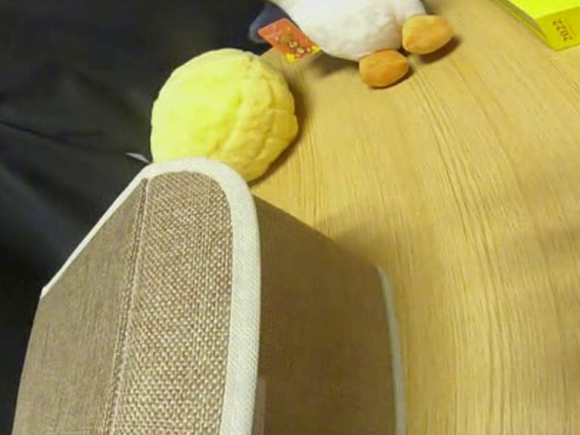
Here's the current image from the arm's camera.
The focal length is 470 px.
Input: quick check: the yellow knobbly ball at column 224, row 112 or the beige woven storage box at column 327, row 391 closer to cam?
Output: The beige woven storage box.
Input: quick check: the spot at pixel column 367, row 428 or the spot at pixel column 348, row 213 closer to cam?
Output: The spot at pixel column 367, row 428.
Input: quick check: the spot at pixel column 194, row 23 or the spot at pixel column 72, row 212 closer to cam?
Output: The spot at pixel column 194, row 23.
Input: quick check: the spot at pixel column 272, row 176 or the spot at pixel column 148, row 135 closer to cam?
Output: The spot at pixel column 272, row 176.
Input: Distance between the yellow knobbly ball at column 224, row 112 and the beige woven storage box at column 327, row 391 please
Output: Approximately 291 mm.
Input: What's the z-distance of the spot at pixel column 269, row 196 from the camera?
Output: Approximately 455 mm.
